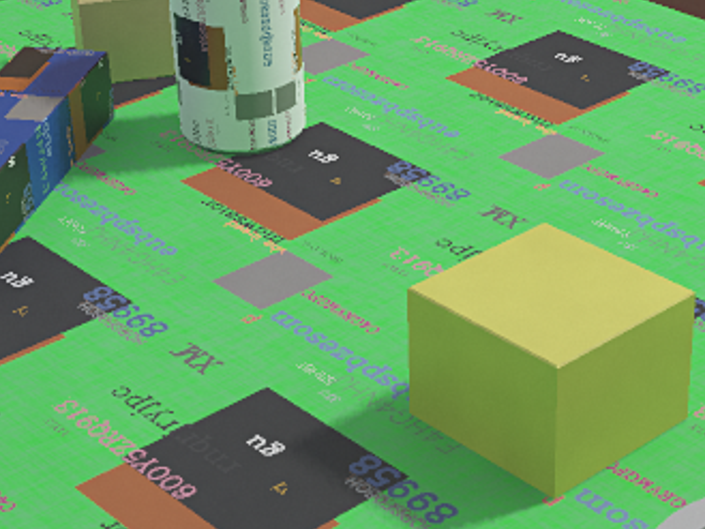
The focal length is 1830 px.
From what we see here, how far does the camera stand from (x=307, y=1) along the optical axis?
3.738 ft

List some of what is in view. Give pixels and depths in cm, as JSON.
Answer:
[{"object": "can", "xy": [236, 20], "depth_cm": 91.0}]

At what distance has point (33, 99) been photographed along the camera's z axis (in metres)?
0.926

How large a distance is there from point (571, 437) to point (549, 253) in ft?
0.281

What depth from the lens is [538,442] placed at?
67.9cm

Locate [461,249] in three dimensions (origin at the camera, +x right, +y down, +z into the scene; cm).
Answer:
(5.1, -0.7, 85.6)

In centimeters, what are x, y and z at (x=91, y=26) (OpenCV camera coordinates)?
(-14.4, -13.1, 101.8)

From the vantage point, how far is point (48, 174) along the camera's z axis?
91.4 centimetres

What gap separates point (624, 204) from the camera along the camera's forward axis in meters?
0.890

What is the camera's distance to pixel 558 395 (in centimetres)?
66.1

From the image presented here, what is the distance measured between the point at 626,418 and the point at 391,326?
137mm

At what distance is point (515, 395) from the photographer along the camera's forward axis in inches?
26.76

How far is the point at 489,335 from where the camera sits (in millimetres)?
679
